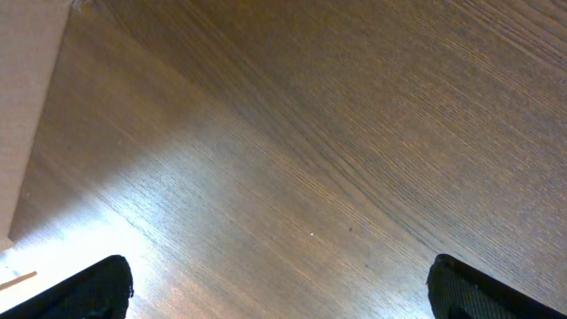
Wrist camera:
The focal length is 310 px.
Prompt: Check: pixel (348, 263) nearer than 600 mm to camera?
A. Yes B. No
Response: A. Yes

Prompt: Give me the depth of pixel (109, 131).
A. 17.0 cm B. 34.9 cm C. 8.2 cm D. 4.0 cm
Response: B. 34.9 cm

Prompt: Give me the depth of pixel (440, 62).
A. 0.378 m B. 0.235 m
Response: B. 0.235 m

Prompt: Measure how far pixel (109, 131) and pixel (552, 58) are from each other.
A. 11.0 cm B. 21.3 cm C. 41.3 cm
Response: C. 41.3 cm

